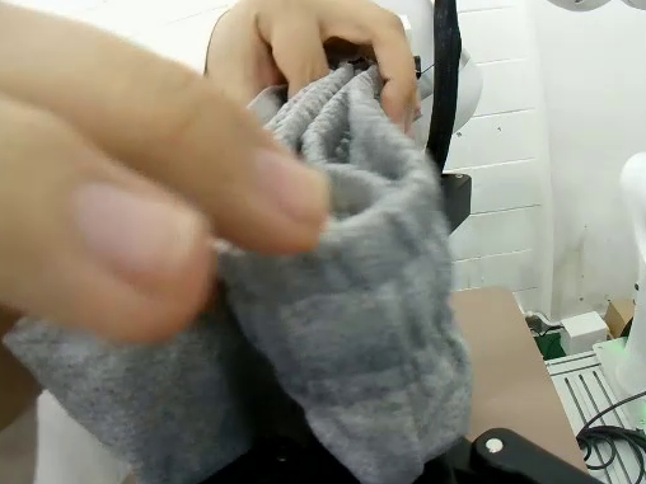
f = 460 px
Determine the additional camera distance of the spot at pixel (472, 18) over the spot at pixel (179, 446). [metres]
About 1.32 m
Distance from the spot at pixel (491, 17) to the spot at pixel (179, 446) (metres)?
About 1.66 m
How long would a straight line from the spot at pixel (472, 18) to the spot at pixel (158, 47) be (metres)?
About 1.17 m
What depth does the camera see the spot at pixel (158, 47) at (metres)?
About 1.59 m
depth of the spot at pixel (626, 14)
[metres]
About 1.28 m
Distance of the spot at pixel (491, 17) from camera < 0.59 m?
No
If I drew a straight line from the spot at pixel (626, 14) to the spot at pixel (518, 27), how long would it be (metres)?
About 0.45 m
Depth to the spot at pixel (518, 27), please. [metres]
About 1.38 m
